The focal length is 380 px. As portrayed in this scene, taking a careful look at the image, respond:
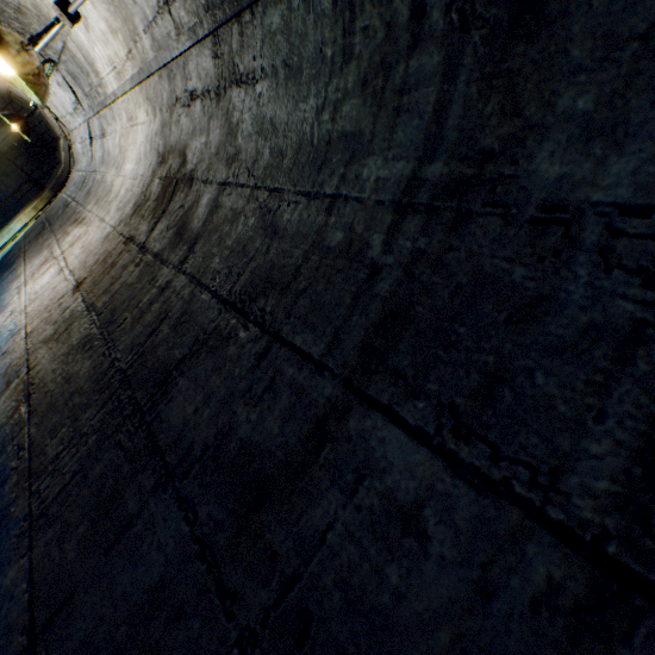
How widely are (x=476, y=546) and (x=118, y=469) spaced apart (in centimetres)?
73

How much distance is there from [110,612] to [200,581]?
190 mm

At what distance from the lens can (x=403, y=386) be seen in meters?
0.54

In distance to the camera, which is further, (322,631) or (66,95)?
(66,95)

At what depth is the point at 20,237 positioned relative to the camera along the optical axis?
14.4 feet

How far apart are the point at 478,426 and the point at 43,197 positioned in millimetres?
7883

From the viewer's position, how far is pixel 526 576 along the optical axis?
38 centimetres

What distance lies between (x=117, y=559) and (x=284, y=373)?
1.42ft

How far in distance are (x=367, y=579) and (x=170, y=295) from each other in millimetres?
967

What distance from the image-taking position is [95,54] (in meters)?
2.33

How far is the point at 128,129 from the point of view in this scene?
241 cm

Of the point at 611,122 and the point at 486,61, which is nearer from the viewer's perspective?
the point at 611,122

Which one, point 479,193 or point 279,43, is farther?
point 279,43

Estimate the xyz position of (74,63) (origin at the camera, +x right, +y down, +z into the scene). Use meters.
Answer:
(-1.97, -2.06, 2.80)

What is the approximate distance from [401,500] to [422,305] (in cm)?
27

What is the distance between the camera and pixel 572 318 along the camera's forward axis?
448 millimetres

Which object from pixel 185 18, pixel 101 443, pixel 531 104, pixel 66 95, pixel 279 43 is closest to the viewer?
pixel 531 104

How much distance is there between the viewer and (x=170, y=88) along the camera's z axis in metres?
1.65

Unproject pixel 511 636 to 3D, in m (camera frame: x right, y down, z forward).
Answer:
(0.16, 0.28, 0.36)

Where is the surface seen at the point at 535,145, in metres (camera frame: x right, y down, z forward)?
(0.28, -0.25, 0.52)

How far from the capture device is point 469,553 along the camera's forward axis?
410 mm

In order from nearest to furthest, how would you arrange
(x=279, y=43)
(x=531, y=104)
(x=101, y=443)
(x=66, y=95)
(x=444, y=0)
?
(x=531, y=104), (x=444, y=0), (x=101, y=443), (x=279, y=43), (x=66, y=95)

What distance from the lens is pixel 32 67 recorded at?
1867 mm
